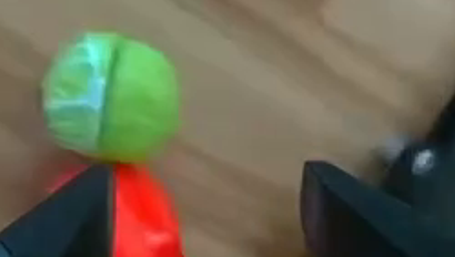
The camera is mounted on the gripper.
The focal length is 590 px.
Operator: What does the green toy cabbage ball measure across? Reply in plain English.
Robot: The width across the green toy cabbage ball works out to 5.1 centimetres.
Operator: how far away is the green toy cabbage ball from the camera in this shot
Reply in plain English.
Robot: The camera is separated from the green toy cabbage ball by 21.7 centimetres.
